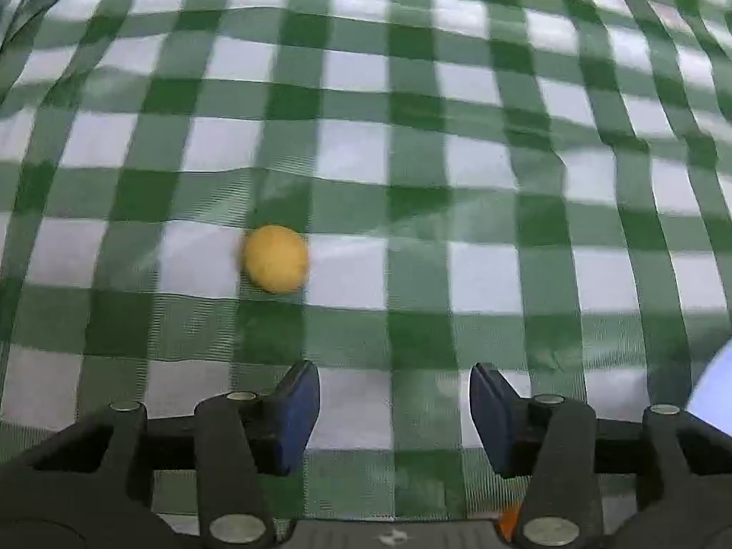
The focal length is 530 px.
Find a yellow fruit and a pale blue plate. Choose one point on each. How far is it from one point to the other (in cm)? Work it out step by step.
Yellow fruit: at (274, 253), depth: about 19.3 cm
Pale blue plate: at (728, 398), depth: about 21.7 cm
Gap in the image plane: about 22.0 cm
Depth gap = 21.7 - 19.3 = 2.4 cm
Distance = sqrt(gap in the image plane^2 + depth gap^2) = sqrt(22.0^2 + 2.4^2) = 22.1 cm
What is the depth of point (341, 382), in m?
0.196
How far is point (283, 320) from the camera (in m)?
0.201
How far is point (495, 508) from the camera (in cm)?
18.5
